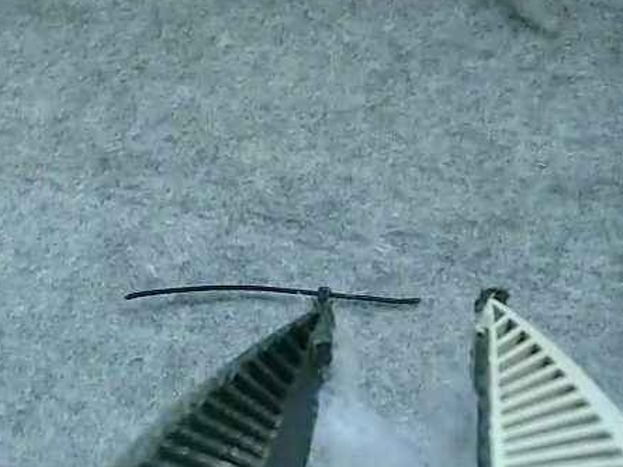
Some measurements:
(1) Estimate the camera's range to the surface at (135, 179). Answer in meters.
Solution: 0.270 meters.
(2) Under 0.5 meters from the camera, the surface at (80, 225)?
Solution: Yep.
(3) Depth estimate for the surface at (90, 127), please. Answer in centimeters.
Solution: 28.5 centimeters.
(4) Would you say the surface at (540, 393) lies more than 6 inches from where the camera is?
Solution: Nope.
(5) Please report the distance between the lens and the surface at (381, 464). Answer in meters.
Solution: 0.206 meters.
